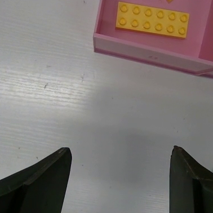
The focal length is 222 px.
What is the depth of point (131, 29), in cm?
28.6
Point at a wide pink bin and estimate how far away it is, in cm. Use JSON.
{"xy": [152, 49], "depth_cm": 23.2}
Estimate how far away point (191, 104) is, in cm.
32.0
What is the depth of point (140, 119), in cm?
31.5
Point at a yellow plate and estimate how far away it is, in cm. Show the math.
Location: (152, 20)
Edges: (116, 14), (187, 25)
Size in pixels = √((187 - 116)² + (25 - 14)²) = 72 px
True size ≈ 9.6 cm
Depth = focal length × true size / size in pixels = 222 × 9.6 / 72 = 29.6 cm
